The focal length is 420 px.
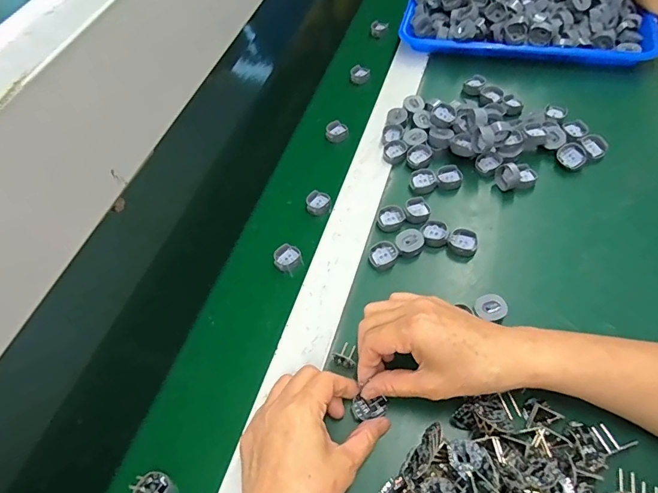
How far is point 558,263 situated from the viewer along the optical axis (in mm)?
424

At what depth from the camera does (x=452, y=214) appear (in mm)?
463

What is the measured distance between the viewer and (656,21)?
55.6 centimetres

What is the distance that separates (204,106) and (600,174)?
0.915 m

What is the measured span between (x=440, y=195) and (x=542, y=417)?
0.796ft

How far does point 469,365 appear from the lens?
0.300 meters

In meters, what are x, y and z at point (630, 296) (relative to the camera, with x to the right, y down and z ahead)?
(0.281, 0.047, 0.396)

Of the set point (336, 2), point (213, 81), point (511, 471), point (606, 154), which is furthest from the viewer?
point (336, 2)

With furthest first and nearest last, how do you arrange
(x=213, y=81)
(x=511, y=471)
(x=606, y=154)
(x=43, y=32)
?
(x=213, y=81), (x=606, y=154), (x=511, y=471), (x=43, y=32)

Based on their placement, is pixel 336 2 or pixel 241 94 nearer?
pixel 241 94

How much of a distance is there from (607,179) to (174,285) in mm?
834

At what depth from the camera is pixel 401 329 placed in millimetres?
312

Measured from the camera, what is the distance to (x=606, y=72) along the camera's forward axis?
22.28 inches

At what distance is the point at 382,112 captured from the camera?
55.1 centimetres

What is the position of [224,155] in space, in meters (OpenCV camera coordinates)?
(-0.273, -0.239, 1.109)

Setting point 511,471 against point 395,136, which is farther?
point 395,136

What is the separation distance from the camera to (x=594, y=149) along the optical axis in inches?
18.71

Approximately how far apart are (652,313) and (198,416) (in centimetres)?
42.0

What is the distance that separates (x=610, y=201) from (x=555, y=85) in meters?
0.205

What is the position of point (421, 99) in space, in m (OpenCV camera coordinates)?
(0.118, -0.187, 0.540)

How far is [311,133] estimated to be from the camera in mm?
568

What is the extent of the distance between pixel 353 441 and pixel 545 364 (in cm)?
15.0

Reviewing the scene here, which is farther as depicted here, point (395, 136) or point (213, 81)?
point (213, 81)
